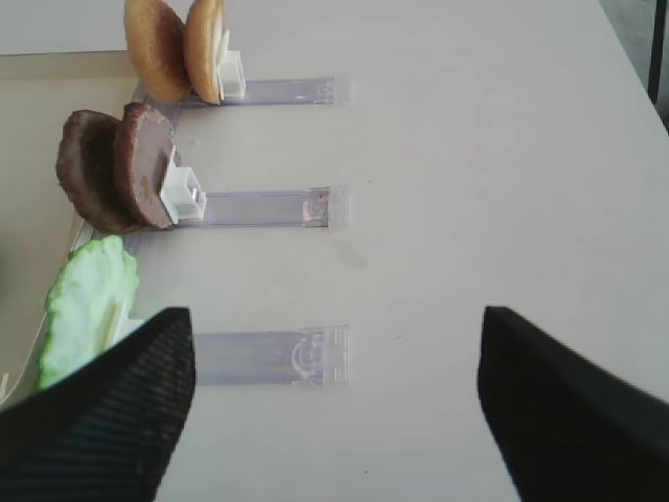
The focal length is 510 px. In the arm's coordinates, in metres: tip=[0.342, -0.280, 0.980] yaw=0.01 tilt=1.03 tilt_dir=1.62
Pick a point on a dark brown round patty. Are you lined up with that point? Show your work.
Dark brown round patty: at (144, 135)
Where the gripper would land if it went straight down: (359, 500)
Gap right in the image ≈ -0.139 m
Gap up in the image ≈ 0.212 m
Image right, in the arm's axes = (cos(yaw), sin(yaw)) = (cos(0.01), sin(0.01)) = (1.000, 0.010)
Image up, in the arm's axes = (-sin(yaw), cos(yaw)) = (-0.010, 1.000)
Move = gap right × image right + gap up × image up = -0.139 × (1.000, 0.010) + 0.212 × (-0.010, 1.000) = (-0.141, 0.211) m
Target = tip + move = (0.342, -0.280) + (-0.141, 0.211) = (0.201, -0.069) m
Distance to move = √((-0.141)² + 0.211²) = 0.254 m
Lined up (within 0.02 m)? 0.254 ≥ 0.02, so no
